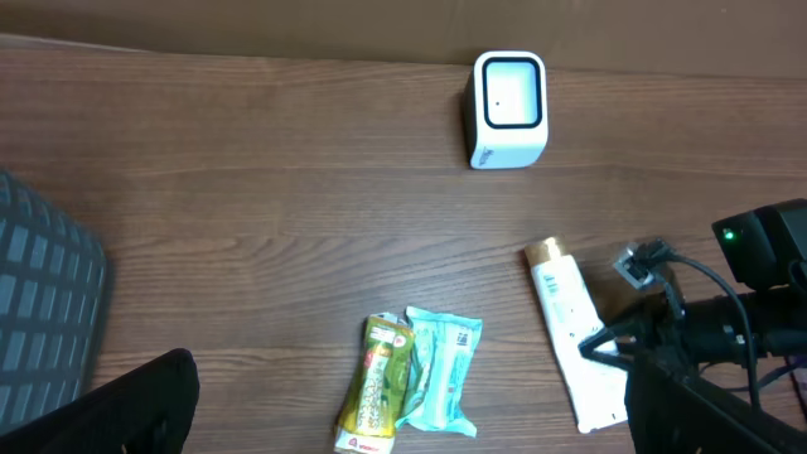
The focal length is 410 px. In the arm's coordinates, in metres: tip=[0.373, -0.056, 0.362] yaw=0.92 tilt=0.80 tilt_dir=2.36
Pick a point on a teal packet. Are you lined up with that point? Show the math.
Teal packet: pixel (447, 333)
Going straight down, the gripper lands at: (358, 369)
Error right in the image ≈ 0.095 m
Error up in the image ≈ 0.038 m
Image right, in the arm's axes = (cos(yaw), sin(yaw)) = (cos(0.92), sin(0.92)) = (0.606, 0.796)
Image up, in the arm's axes = (-sin(yaw), cos(yaw)) = (-0.796, 0.606)
Move = error right × image right + error up × image up = 0.095 × (0.606, 0.796) + 0.038 × (-0.796, 0.606) = (0.027, 0.099) m
Target = tip + move = (0.373, -0.056) + (0.027, 0.099) = (0.400, 0.043) m
Distance to move = √(0.027² + 0.099²) = 0.103 m
Lined up (within 0.02 m)? 0.103 ≥ 0.02, so no
